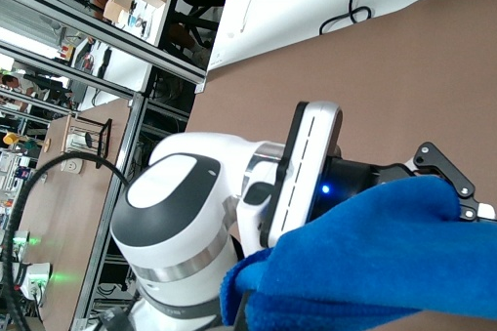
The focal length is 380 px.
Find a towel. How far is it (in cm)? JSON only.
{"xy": [444, 255], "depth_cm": 14.8}
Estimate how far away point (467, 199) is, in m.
0.261
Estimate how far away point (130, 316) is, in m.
0.324
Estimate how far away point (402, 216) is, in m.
0.166
